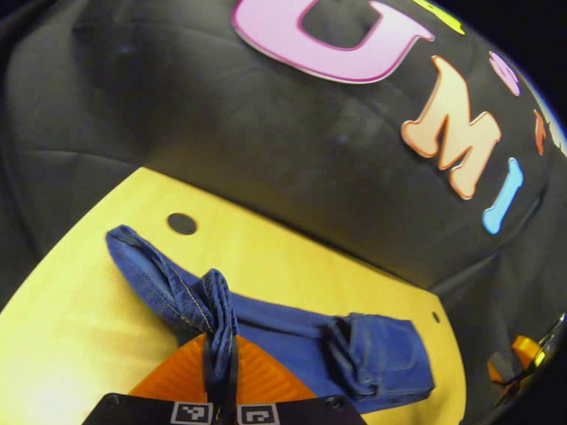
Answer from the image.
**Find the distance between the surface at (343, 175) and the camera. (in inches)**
approximately 17.8 inches

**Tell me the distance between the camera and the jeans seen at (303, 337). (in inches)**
approximately 10.6 inches

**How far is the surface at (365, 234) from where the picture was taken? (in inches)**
approximately 21.2 inches

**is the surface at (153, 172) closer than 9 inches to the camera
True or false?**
false

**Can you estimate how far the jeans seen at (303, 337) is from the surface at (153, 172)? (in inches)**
approximately 17.8 inches

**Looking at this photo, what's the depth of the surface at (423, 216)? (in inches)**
approximately 20.0 inches

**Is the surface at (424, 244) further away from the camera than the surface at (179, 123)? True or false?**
true

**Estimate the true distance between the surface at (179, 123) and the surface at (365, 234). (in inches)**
approximately 18.5 inches

